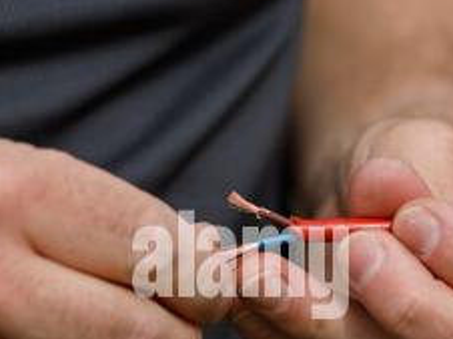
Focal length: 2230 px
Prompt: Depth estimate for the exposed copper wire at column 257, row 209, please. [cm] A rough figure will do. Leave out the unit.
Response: 61

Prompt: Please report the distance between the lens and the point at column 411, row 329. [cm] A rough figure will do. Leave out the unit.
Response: 61

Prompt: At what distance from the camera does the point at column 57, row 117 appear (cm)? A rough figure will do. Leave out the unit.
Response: 62

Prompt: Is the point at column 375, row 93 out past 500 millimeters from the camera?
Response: Yes

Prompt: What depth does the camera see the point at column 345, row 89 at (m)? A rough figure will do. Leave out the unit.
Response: 0.74

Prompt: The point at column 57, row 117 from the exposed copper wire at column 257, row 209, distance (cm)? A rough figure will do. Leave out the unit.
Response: 6

